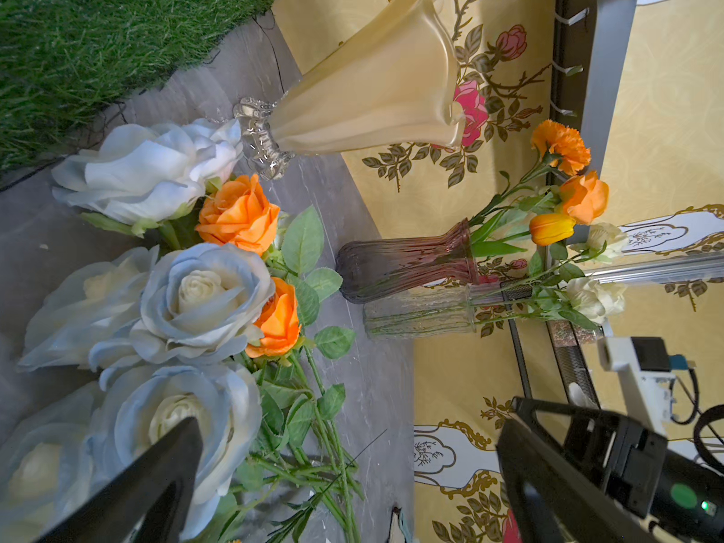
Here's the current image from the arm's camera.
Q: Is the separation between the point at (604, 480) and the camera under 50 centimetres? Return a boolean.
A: true
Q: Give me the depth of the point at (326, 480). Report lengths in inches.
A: approx. 15.1 inches
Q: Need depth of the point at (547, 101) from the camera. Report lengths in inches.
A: approx. 21.7 inches
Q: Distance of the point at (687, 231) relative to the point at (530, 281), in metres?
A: approx. 0.476 metres
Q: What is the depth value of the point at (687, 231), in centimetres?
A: approx. 75.6 centimetres
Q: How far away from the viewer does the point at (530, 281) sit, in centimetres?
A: approx. 60.5 centimetres
